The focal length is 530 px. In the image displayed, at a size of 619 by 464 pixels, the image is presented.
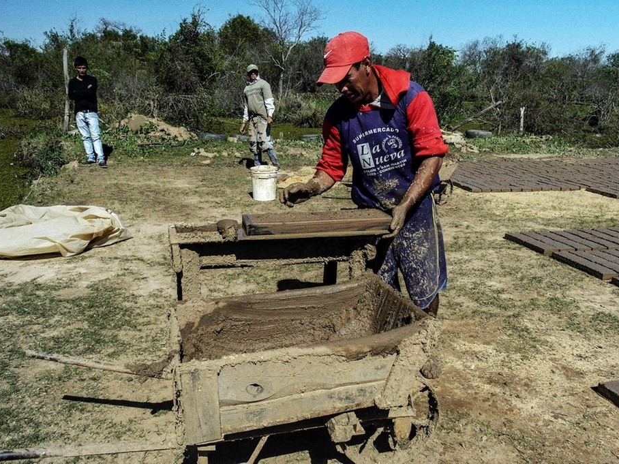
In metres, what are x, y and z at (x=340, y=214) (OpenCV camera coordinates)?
(0.17, -0.10, 2.93)

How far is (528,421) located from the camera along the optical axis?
9.97 ft

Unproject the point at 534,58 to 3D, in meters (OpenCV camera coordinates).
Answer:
(11.58, -8.96, 27.42)

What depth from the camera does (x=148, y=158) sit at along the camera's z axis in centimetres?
1108

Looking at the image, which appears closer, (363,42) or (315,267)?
(363,42)

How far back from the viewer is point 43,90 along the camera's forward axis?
722 inches

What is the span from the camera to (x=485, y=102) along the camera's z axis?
18.4m

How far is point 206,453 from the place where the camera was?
2191 mm

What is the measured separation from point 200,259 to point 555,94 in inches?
786

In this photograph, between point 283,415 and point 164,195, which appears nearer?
point 283,415

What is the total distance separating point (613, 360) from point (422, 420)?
73.0 inches

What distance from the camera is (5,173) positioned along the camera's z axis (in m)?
9.84

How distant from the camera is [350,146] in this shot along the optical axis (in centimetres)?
308

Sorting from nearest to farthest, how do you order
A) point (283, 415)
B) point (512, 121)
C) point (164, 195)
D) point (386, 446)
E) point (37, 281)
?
point (283, 415), point (386, 446), point (37, 281), point (164, 195), point (512, 121)

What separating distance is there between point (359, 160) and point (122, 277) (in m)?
2.97

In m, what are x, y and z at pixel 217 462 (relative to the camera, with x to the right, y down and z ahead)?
(-0.46, 1.15, 2.66)

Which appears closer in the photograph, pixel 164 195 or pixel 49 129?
pixel 164 195

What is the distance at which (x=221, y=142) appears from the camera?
12654 millimetres

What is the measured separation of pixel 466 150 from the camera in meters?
13.5

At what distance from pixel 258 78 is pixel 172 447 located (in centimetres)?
844

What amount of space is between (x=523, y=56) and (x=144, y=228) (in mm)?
25541

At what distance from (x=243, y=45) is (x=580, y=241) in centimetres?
2428

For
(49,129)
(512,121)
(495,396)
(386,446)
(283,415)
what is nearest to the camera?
(283,415)
